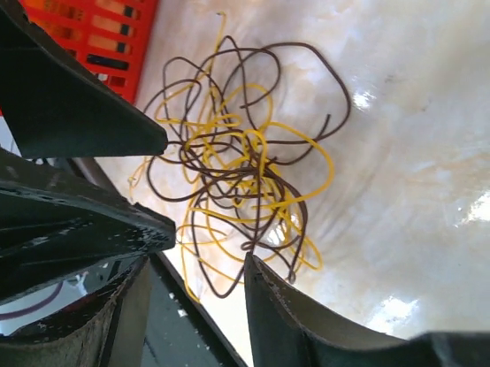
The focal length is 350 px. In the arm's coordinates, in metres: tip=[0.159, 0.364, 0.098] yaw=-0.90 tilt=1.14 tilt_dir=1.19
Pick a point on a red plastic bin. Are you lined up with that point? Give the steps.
Red plastic bin: at (105, 33)
Going straight down, the gripper lands at: (303, 252)
Gap right in the image: about -0.153 m
Gap up in the image: about 0.176 m
Image right, in the arm's axes = (cos(yaw), sin(yaw)) = (cos(-0.90), sin(-0.90)) = (0.622, -0.783)
Image up, in the arm's axes = (-sin(yaw), cos(yaw)) = (0.783, 0.622)
Move = gap right * image right + gap up * image up = -0.153 * (0.622, -0.783) + 0.176 * (0.783, 0.622) = (0.043, 0.229) m
Goal = tip + move = (0.159, 0.364) + (0.043, 0.229) = (0.202, 0.593) m
Length of the move = sqrt(0.043^2 + 0.229^2) = 0.233 m
Lined up (within 0.02 m)? 0.233 >= 0.02, so no
